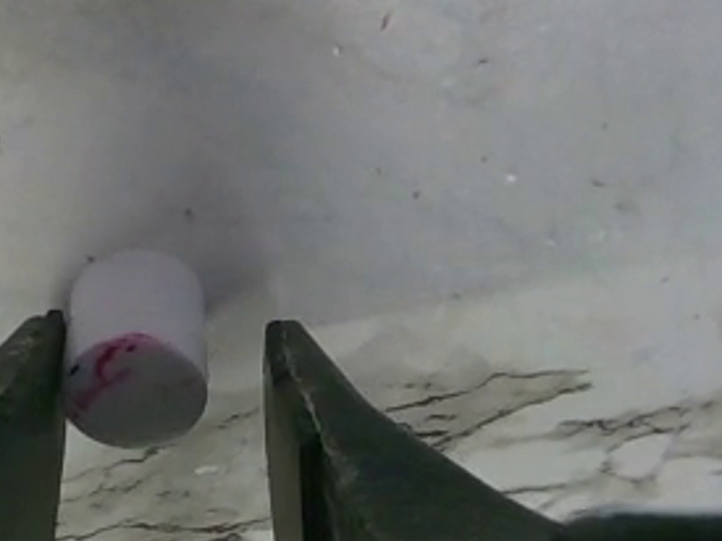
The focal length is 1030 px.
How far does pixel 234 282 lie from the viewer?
15.1cm

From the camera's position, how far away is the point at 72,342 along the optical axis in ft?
0.443

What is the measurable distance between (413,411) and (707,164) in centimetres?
5.8

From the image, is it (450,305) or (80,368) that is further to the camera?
(450,305)

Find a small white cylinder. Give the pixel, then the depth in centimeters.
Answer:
(137, 342), 13.1 centimeters

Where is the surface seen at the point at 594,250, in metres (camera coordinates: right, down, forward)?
(0.034, -0.003, 0.158)

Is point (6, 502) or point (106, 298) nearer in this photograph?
point (6, 502)

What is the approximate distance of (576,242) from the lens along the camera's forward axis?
0.156 meters

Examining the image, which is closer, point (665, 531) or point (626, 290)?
point (665, 531)

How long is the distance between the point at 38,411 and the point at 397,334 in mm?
62

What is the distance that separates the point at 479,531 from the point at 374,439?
2.4 cm

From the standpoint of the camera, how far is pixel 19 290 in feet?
0.480

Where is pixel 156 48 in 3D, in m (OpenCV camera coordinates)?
(-0.026, -0.028, 0.129)

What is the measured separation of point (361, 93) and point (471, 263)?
0.109 feet

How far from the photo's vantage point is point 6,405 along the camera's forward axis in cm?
10.5

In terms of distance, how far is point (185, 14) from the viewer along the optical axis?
4.99 inches

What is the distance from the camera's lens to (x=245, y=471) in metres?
0.173

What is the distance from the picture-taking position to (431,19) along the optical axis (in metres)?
0.133
